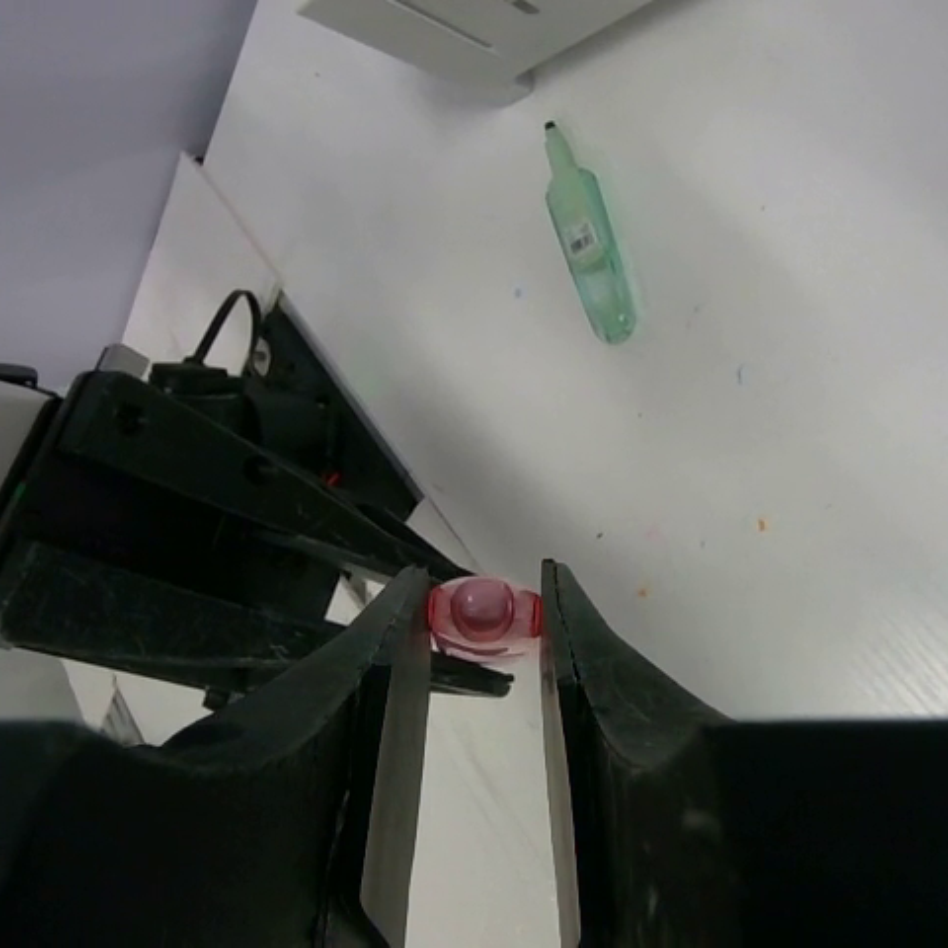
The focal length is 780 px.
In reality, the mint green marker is 24 millimeters wide.
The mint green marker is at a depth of 369 millimeters.
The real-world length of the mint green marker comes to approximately 116 millimeters.
